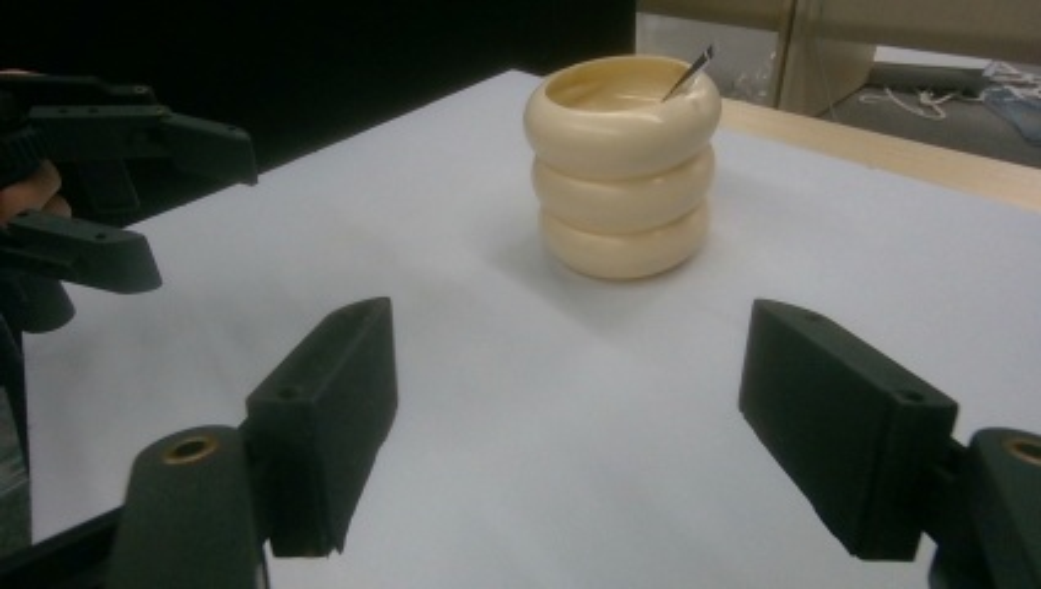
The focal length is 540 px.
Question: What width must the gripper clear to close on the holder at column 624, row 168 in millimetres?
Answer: about 96 millimetres

